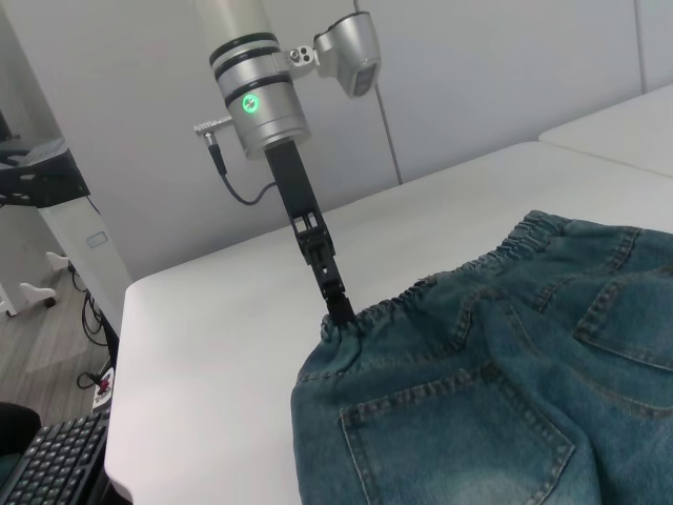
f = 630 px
From the waistband near x=420, y=294 to the keyboard near x=54, y=464 it is 23.2 inches.
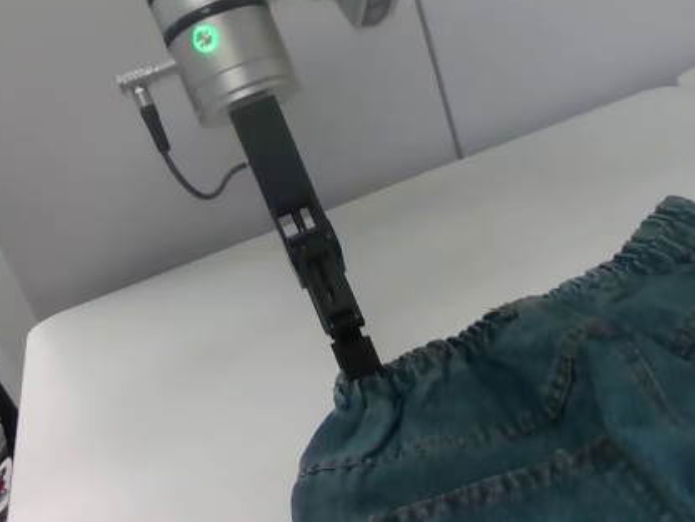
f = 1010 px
From the waistband near x=529, y=316 to pixel x=45, y=464 it is 11.6 inches.
